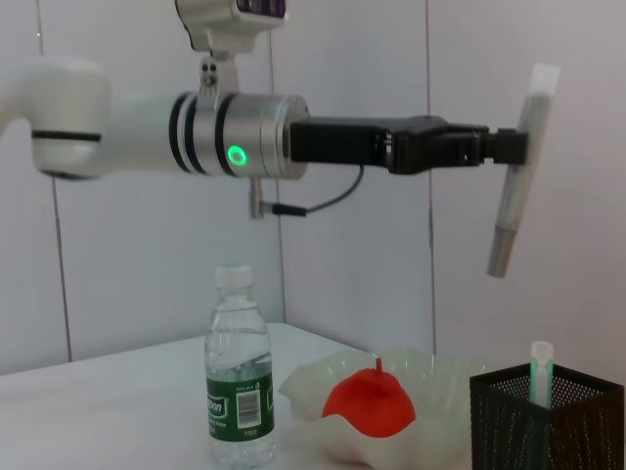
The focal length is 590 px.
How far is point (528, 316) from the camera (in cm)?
62.4
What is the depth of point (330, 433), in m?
0.505
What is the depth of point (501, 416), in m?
0.395
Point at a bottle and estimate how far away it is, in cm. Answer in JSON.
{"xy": [238, 354], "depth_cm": 52.3}
